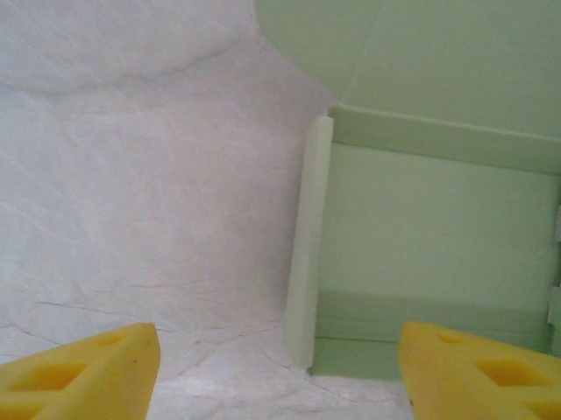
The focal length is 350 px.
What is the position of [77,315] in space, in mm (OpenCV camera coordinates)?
(-100, 53, 173)

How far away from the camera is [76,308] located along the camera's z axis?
0.567 feet

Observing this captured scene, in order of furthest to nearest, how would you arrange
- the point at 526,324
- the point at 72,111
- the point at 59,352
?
the point at 526,324
the point at 72,111
the point at 59,352

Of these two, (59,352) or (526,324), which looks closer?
(59,352)

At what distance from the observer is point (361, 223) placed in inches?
7.26

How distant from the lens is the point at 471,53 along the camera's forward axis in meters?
0.18

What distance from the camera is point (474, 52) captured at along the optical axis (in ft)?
0.61

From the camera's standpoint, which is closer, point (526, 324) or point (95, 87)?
point (95, 87)

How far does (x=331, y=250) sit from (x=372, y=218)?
0.03m

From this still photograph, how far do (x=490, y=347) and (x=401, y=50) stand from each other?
16.1 centimetres

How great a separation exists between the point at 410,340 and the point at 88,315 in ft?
0.52

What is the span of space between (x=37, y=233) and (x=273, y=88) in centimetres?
14.0

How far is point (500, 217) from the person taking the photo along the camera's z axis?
191 millimetres

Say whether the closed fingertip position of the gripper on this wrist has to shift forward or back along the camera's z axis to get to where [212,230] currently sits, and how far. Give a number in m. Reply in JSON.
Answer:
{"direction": "forward", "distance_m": 0.085}

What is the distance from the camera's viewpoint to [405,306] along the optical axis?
0.19 metres

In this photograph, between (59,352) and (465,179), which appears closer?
(59,352)

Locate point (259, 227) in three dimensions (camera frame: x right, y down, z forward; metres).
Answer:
(-0.008, 0.008, 0.180)

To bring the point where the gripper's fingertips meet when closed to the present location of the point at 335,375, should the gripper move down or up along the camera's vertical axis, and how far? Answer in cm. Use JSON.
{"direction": "down", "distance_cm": 5.4}

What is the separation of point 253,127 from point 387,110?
7.1 cm

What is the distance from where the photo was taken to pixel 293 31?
179mm

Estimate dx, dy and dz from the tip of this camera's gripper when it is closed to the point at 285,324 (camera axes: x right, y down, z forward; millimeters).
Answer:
(4, 21, 79)

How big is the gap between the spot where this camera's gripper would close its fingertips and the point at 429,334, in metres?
0.04

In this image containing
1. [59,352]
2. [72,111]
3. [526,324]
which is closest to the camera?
[59,352]

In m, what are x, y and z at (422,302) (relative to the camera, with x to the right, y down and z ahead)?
(0.081, 0.050, 0.188)

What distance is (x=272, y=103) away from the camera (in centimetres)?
17.9

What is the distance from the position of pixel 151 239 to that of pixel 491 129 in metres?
0.19

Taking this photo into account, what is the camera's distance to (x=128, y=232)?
0.17 meters
